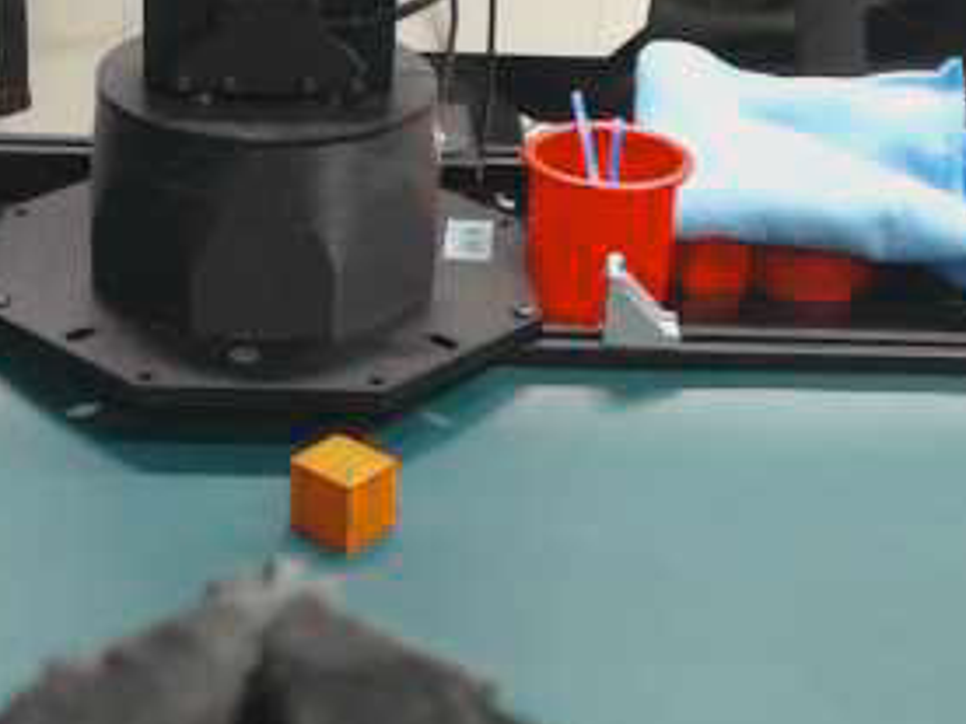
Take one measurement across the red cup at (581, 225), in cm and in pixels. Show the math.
Actual size: about 5.3 cm
Endpoints: (526, 225), (673, 225)
Apparent size = 673 - 526 = 147 px
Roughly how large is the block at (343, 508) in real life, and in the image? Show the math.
Actual size: about 3.9 cm
Endpoints: (341, 554), (348, 435)
Apparent size = sqrt((348 - 341)^2 + (554 - 435)^2) = 119 px
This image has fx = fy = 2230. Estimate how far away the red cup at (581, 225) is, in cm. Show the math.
Distance from the camera = focal length * actual size / apparent size = 2230 * 5.3 / 147 = 80.4 cm
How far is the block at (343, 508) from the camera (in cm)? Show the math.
Distance from the camera = focal length * actual size / apparent size = 2230 * 3.9 / 119 = 73.1 cm
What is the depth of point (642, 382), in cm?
80.6
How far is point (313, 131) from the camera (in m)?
0.696
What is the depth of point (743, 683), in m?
0.637
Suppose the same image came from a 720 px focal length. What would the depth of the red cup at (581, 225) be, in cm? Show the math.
Distance from the camera = focal length * actual size / apparent size = 720 * 5.3 / 147 = 26.0 cm
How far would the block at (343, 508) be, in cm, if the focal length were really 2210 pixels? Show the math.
Distance from the camera = focal length * actual size / apparent size = 2210 * 3.9 / 119 = 72.4 cm
